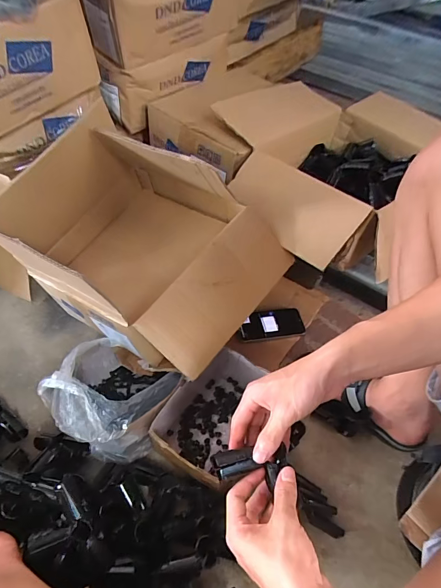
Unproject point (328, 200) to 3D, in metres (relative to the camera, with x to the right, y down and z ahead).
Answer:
(0.195, -0.156, 0.726)

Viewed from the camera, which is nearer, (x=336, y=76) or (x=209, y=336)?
(x=209, y=336)

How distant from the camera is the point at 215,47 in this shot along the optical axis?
3.362 ft

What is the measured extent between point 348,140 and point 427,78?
0.79 meters

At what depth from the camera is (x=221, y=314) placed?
62.0 centimetres

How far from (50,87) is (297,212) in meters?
0.53

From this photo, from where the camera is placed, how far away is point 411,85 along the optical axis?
1.53 meters

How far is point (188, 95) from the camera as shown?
0.99 m

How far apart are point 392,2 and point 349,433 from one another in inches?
75.48

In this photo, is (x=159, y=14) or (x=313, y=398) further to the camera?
(x=159, y=14)

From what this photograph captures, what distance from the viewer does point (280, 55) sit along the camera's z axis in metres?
1.26

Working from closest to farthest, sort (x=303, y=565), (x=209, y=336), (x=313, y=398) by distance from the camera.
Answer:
(x=303, y=565) → (x=313, y=398) → (x=209, y=336)

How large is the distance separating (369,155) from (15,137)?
0.75 metres

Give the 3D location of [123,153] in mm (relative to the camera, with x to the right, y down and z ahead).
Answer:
(-201, -269, 781)

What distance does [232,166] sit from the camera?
82.7cm

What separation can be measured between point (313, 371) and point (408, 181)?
26.7 centimetres

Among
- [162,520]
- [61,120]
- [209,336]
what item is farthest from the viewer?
[61,120]

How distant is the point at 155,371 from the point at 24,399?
27.0cm

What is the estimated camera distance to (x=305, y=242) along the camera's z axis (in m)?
0.70

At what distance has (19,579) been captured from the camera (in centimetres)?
33.8

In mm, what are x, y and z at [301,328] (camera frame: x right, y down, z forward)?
(167, 86, 777)

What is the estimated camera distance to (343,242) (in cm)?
67.7

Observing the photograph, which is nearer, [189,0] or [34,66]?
[34,66]
